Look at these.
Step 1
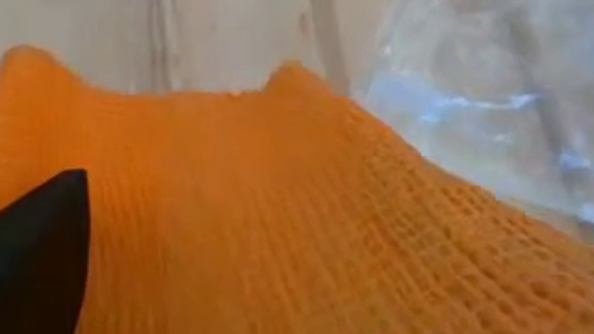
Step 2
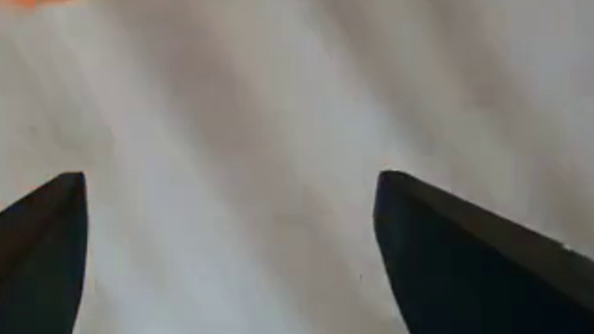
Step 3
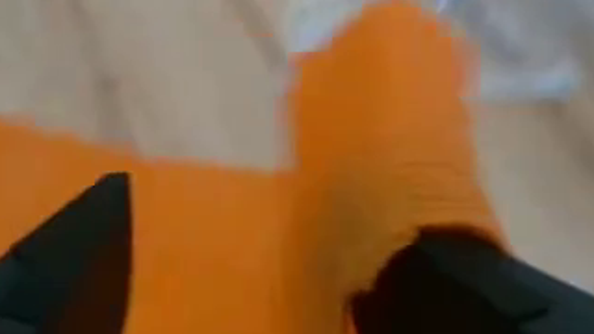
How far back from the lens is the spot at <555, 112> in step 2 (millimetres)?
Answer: 277 mm
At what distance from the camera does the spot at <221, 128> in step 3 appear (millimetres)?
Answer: 366 mm
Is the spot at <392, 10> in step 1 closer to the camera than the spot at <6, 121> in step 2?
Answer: nope
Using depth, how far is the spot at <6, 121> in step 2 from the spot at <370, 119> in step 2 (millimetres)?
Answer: 206 mm
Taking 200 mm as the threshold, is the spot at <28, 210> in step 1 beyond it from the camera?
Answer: nope
